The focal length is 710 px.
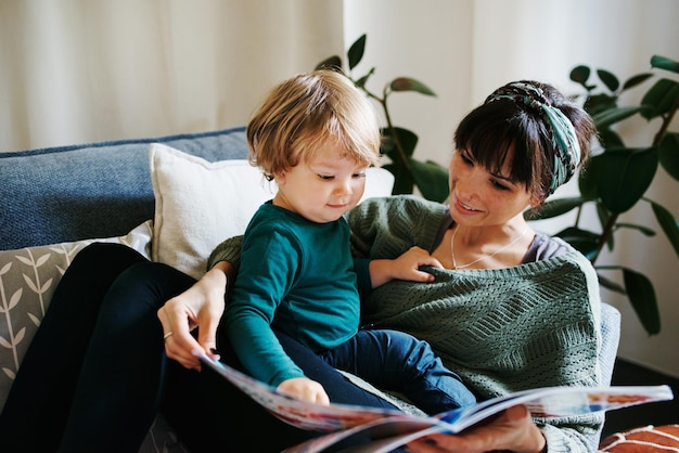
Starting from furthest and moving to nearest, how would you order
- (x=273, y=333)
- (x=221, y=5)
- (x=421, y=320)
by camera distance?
(x=221, y=5) → (x=421, y=320) → (x=273, y=333)

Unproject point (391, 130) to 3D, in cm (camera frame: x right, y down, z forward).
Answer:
(15, -28, 203)

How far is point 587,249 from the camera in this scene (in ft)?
6.10

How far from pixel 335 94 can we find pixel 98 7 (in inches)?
42.4

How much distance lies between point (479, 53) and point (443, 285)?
3.65ft

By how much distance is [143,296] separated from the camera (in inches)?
41.6

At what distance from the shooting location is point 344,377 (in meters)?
1.10

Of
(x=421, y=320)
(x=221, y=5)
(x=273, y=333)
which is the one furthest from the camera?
(x=221, y=5)

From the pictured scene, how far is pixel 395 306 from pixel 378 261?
9 centimetres

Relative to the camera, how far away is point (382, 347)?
117 centimetres

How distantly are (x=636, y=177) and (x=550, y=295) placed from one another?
2.00 feet

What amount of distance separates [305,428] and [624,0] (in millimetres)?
1623

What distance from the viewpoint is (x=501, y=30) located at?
2.08 metres

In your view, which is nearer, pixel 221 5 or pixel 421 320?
pixel 421 320

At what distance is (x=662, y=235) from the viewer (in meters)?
2.07

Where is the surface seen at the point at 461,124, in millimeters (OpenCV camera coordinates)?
(211, -178, 1222)

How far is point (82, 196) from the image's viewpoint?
1.37m

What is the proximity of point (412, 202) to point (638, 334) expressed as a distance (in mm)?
1162

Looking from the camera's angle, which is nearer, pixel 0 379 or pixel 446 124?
pixel 0 379

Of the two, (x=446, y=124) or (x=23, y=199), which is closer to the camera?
(x=23, y=199)

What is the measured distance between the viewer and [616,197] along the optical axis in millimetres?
1647

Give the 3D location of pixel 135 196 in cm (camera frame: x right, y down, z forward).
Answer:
(-42, -6, 143)

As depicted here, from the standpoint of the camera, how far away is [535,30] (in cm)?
203
